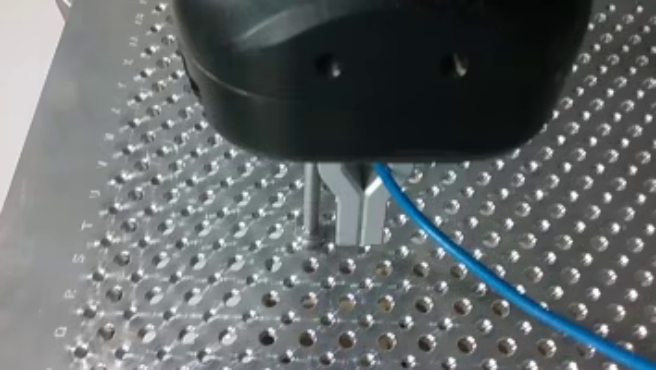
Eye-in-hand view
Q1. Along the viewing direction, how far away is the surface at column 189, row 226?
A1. The camera sees the surface at column 189, row 226 at a depth of 31.1 cm.

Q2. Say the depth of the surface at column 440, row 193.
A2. The camera's distance to the surface at column 440, row 193 comes out to 32.9 cm.

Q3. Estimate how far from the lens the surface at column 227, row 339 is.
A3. Looking through the camera, the surface at column 227, row 339 is about 28.0 cm away.

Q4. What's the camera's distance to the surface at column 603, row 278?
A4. The scene depth at the surface at column 603, row 278 is 30.8 cm.

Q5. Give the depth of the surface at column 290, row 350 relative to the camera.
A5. The distance from the camera to the surface at column 290, row 350 is 27.9 cm.

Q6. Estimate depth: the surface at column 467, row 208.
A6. The camera's distance to the surface at column 467, row 208 comes out to 32.4 cm.

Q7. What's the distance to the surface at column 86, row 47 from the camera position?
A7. The scene depth at the surface at column 86, row 47 is 37.5 cm.

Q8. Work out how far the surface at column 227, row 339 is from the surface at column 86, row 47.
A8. Measured point to point, the surface at column 227, row 339 and the surface at column 86, row 47 are 22.3 cm apart.

